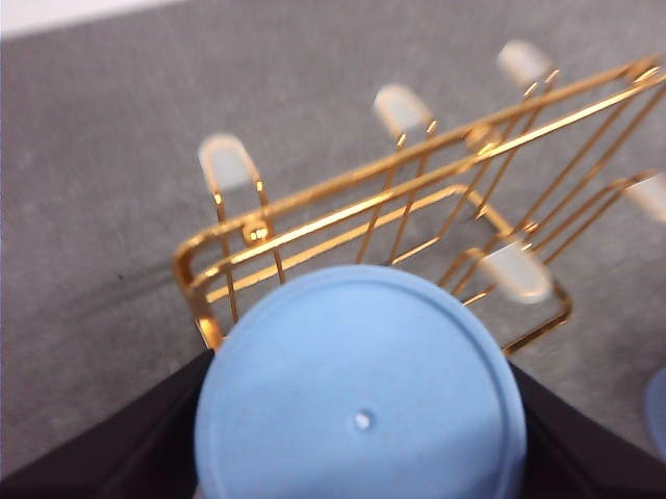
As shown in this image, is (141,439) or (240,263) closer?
(141,439)

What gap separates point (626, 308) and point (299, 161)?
0.269 m

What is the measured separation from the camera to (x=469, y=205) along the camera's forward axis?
0.378m

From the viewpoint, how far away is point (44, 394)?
10.91 inches

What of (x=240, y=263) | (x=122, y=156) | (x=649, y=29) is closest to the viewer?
(x=240, y=263)

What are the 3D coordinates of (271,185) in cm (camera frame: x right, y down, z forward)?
(-5.9, -5.0, 36.8)

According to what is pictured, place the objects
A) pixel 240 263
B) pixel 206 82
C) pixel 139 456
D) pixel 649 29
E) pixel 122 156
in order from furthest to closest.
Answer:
pixel 649 29 > pixel 206 82 > pixel 122 156 > pixel 240 263 > pixel 139 456

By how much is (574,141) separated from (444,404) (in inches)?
16.05

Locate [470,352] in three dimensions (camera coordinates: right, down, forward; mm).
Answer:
(23, 19, 87)

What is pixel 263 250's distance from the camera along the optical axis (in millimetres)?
145

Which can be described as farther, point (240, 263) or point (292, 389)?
point (240, 263)

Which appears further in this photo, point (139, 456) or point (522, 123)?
point (522, 123)

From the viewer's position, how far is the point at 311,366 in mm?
84

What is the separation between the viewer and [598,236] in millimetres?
374

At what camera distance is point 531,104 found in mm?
200

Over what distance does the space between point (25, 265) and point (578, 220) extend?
405mm

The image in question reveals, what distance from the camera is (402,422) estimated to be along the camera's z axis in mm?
82

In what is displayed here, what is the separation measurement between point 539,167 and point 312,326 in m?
0.372

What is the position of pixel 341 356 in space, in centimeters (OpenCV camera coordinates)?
(-0.1, 1.9, 8.5)

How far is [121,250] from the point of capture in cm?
32.9

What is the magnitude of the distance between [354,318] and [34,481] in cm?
5.3

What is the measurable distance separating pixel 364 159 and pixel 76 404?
0.265 m

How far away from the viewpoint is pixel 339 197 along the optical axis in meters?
0.369
